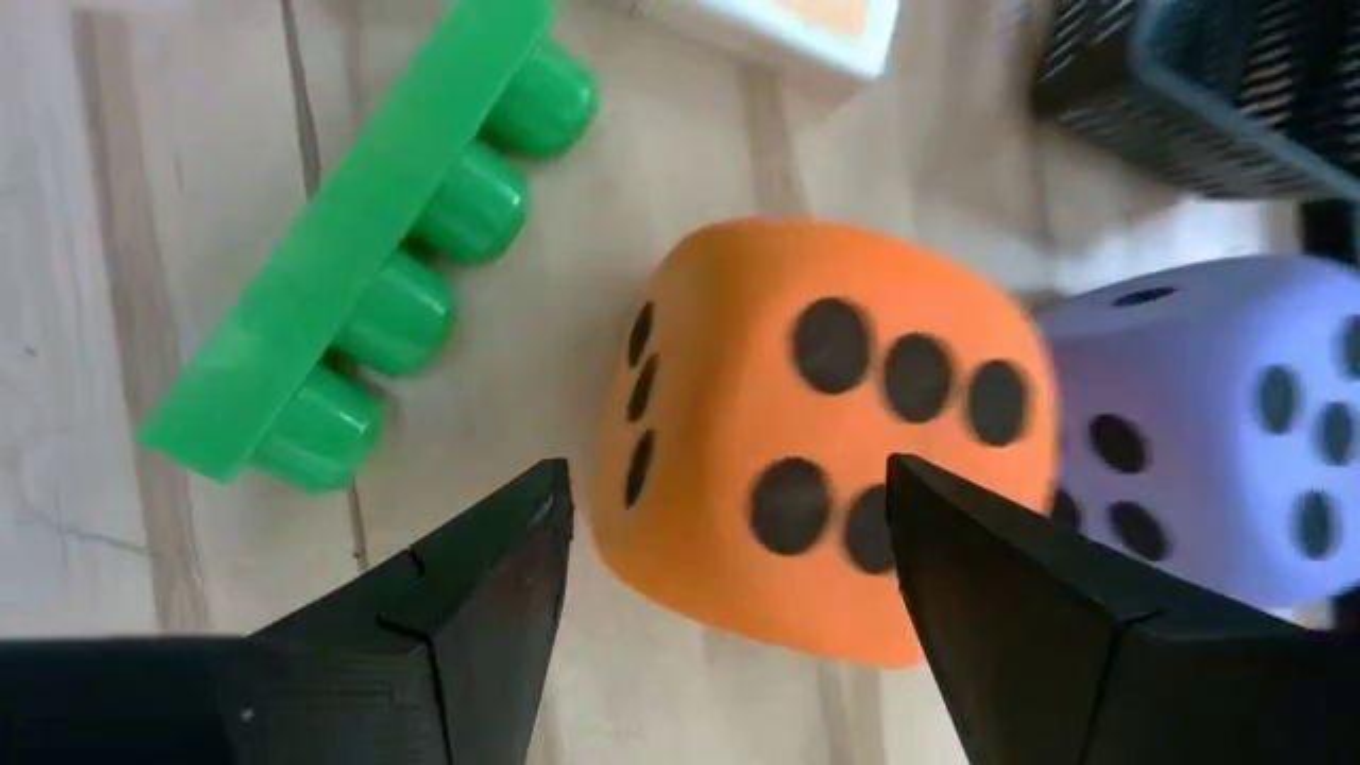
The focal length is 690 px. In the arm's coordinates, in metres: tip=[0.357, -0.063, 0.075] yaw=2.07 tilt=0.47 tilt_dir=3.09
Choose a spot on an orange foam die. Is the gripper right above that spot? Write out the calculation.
Orange foam die: pixel (819, 445)
Going straight down, the gripper lands at: (725, 485)
Gap right in the picture ~ 0.017 m
Gap up in the picture ~ 0.007 m
Picture right, in the arm's axes = (cos(yaw), sin(yaw)) = (cos(2.07), sin(2.07)) = (-0.479, 0.878)
Picture up, in the arm's axes = (-sin(yaw), cos(yaw)) = (-0.878, -0.479)
Move = gap right * picture right + gap up * picture up = 0.017 * (-0.479, 0.878) + 0.007 * (-0.878, -0.479) = (-0.014, 0.012) m
Goal = tip + move = (0.357, -0.063) + (-0.014, 0.012) = (0.343, -0.051) m
Distance to move = sqrt((-0.014)**2 + 0.012**2) = 0.018 m
Lined up (within 0.02 m)? 0.018 < 0.02, so yes
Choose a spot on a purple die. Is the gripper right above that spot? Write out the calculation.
Purple die: pixel (1231, 426)
Going straight down, the gripper lands at: (725, 485)
Gap right in the picture ~ 0.120 m
Gap up in the picture ~ 0.009 m
Picture right, in the arm's axes = (cos(yaw), sin(yaw)) = (cos(2.07), sin(2.07)) = (-0.479, 0.878)
Picture up, in the arm's axes = (-sin(yaw), cos(yaw)) = (-0.878, -0.479)
Move = gap right * picture right + gap up * picture up = 0.120 * (-0.479, 0.878) + 0.009 * (-0.878, -0.479) = (-0.065, 0.101) m
Goal = tip + move = (0.357, -0.063) + (-0.065, 0.101) = (0.292, 0.038) m
Distance to move = sqrt((-0.065)**2 + 0.101**2) = 0.120 m
Lined up (within 0.02 m)? 0.120 >= 0.02, so no
